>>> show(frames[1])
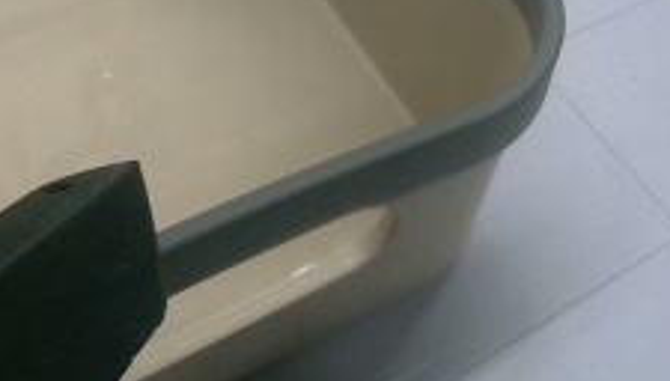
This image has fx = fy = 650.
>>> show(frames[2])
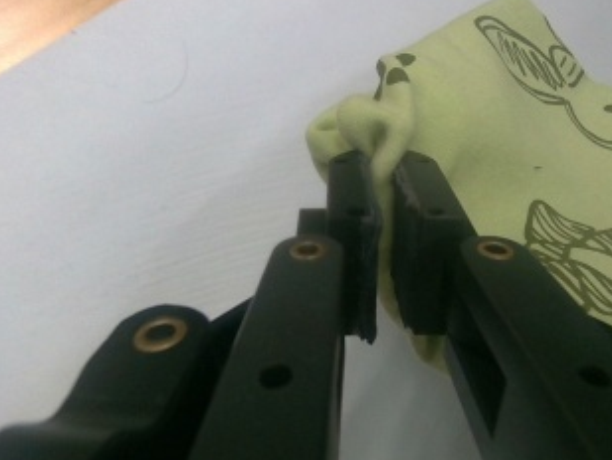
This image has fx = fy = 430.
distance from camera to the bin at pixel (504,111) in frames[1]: 123 millimetres
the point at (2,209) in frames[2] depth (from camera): 185 millimetres
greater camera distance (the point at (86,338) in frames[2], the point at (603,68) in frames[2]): the point at (603,68) in frames[2]
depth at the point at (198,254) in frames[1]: 115 millimetres
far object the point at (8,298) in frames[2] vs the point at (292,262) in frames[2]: the point at (8,298) in frames[2]
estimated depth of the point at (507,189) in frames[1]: 216 millimetres
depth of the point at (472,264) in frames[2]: 74 millimetres
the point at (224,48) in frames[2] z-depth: 223 millimetres
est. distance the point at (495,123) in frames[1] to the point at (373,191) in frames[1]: 27 millimetres
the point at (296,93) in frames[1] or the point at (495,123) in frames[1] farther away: the point at (296,93) in frames[1]
